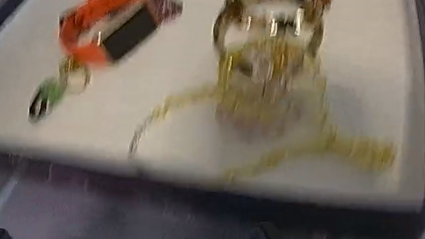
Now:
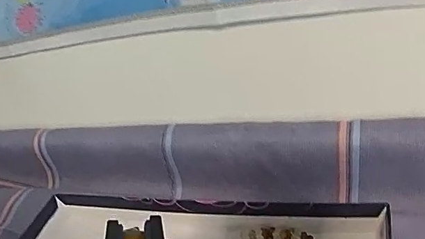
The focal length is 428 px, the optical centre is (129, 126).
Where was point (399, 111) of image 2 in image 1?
out of view
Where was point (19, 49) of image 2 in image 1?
out of view
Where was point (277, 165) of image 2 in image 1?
out of view
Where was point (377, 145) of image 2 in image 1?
out of view
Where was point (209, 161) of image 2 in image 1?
out of view
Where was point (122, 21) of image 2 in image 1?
out of view
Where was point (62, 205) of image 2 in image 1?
out of view
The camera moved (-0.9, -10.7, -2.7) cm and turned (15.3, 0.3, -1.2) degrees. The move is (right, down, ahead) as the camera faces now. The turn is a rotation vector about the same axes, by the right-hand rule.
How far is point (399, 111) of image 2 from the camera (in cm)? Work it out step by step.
In image 1: out of view, so can't triangulate
Depth ≈ 29.8 cm
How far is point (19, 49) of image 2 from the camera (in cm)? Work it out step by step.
In image 1: out of view, so can't triangulate
Depth ≈ 45.5 cm
